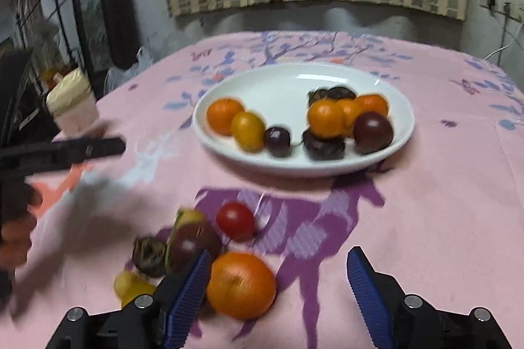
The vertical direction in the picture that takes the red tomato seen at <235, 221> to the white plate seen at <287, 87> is up.
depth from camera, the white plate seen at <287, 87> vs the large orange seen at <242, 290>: farther
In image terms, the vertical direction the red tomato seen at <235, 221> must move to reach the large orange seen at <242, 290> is down.
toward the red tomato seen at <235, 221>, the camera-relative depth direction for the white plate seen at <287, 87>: closer
